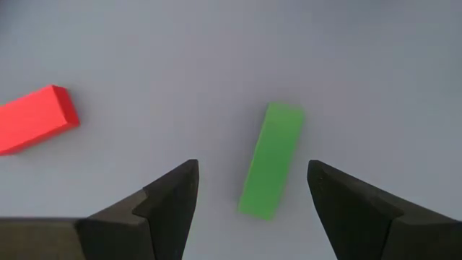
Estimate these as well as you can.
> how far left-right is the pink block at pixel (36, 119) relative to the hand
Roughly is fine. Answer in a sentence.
Centering the tool tip on the pink block at pixel (36, 119) calls for a sideways translation of 14 cm to the left.
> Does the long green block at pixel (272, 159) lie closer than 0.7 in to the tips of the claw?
Nope.
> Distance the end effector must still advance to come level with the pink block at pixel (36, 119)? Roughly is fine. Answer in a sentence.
The remaining forward travel before the fingers are even with the pink block at pixel (36, 119) is 5 cm.
